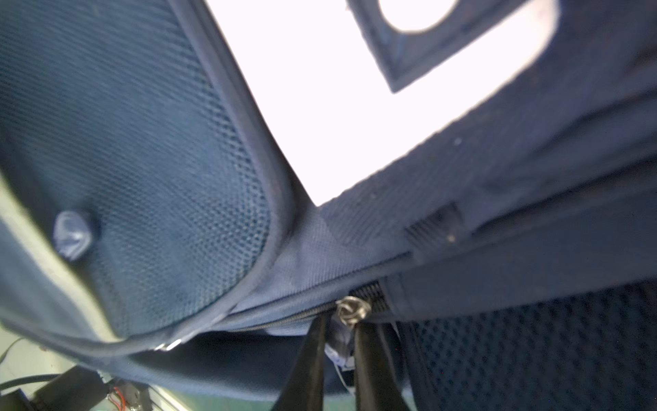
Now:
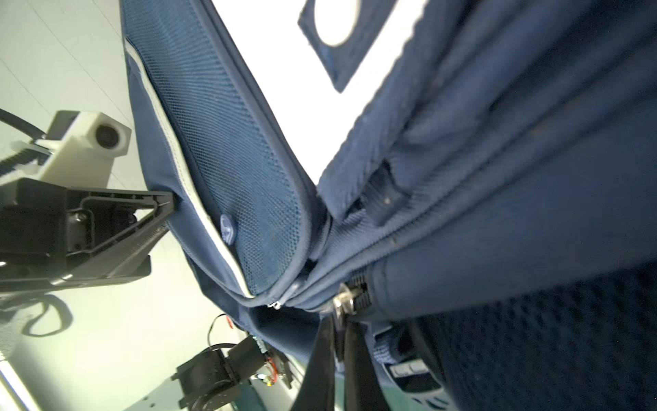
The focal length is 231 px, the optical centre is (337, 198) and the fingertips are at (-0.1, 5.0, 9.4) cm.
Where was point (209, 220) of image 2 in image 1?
[23, 216]
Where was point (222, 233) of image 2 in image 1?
[60, 241]
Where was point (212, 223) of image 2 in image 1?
[32, 221]
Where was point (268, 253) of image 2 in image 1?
[178, 276]
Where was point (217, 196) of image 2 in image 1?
[50, 178]
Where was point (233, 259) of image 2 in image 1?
[77, 284]
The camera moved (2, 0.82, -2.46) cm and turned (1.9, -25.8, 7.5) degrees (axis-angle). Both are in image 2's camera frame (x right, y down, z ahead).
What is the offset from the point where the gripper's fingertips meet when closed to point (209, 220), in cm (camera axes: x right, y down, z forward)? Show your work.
In image 1: (23, 216)
Lens distortion: small
Without the rotation = (23, 216) rotated by (-1.9, 25.8, -7.5) degrees = (217, 239)
Parallax in y = 239 − 220 = 19 px
Pixels from centre = 239 − 198 = 41 px
Depth = (focal length × move down − pixels from centre × move ahead) / parallax = (231 × 0.82 − 41 × (-2.46)) / 19 = (189.42 − (-100.86)) / 19 = 290.28 / 19 = 15.3 cm
Right of the camera = (x − centre x) × depth / focal length = (209 − 337) × 15.3 / 231 = -8.5 cm
Down from the camera = (y − centre y) × depth / focal length = (220 − 198) × 15.3 / 231 = 1.5 cm
Offset = (right, down, depth) − fingertips = (-8.5, 1.5, 15.3) − (-0.1, 5.0, 9.4) = (-8.4, -3.5, 5.9) cm
Between the fingers? no
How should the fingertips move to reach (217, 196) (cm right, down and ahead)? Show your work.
In image 1: (50, 178)
Lens distortion: small
Without the rotation = (50, 178) rotated by (-1.9, 25.8, -7.5) degrees = (228, 211)
Parallax in y = 211 − 196 = 15 px
Pixels from centre = 211 − 198 = 13 px
Depth = (focal length × move down − pixels from centre × move ahead) / parallax = (231 × 0.82 − 13 × (-2.46)) / 15 = (189.42 − (-31.98)) / 15 = 221.4 / 15 = 14.8 cm
Right of the camera = (x − centre x) × depth / focal length = (217 − 337) × 14.8 / 231 = -7.7 cm
Down from the camera = (y − centre y) × depth / focal length = (196 − 198) × 14.8 / 231 = -0.1 cm
Offset = (right, down, depth) − fingertips = (-7.7, -0.1, 14.8) − (-0.1, 5.0, 9.4) = (-7.6, -5.1, 5.4) cm
Between the fingers? no
